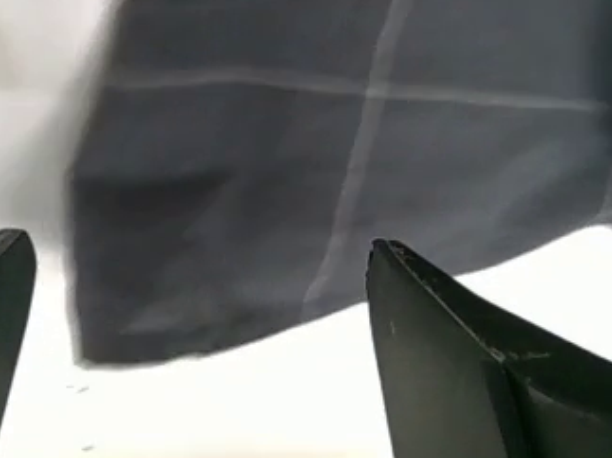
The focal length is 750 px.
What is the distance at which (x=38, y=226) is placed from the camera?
0.621 feet

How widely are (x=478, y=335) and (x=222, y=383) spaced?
0.19 meters

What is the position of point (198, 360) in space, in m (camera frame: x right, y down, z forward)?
(-0.038, 0.046, 0.262)

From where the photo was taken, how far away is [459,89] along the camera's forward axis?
0.21 metres

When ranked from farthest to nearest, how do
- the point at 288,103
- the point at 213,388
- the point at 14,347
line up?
the point at 213,388 > the point at 288,103 > the point at 14,347

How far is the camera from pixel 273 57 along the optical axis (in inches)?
6.96

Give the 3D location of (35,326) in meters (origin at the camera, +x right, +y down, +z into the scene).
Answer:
(-0.080, 0.029, 0.216)

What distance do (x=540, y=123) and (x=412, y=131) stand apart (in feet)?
0.14

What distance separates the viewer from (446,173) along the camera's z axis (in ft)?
0.76

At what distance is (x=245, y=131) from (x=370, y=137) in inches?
1.54

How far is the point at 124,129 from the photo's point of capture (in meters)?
0.18

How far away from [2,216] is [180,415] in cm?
12.7

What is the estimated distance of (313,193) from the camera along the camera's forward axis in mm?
220

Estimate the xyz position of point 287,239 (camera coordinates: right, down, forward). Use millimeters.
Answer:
(-6, 3, 231)

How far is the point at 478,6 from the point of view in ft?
0.63

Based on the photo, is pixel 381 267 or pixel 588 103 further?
pixel 588 103

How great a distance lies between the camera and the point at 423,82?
20.3 centimetres

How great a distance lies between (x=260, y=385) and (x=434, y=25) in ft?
0.51

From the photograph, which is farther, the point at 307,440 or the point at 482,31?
the point at 307,440

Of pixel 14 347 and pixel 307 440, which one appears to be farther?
pixel 307 440

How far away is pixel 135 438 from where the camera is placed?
11.07 inches

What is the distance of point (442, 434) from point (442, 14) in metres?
0.12

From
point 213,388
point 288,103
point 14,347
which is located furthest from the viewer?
point 213,388
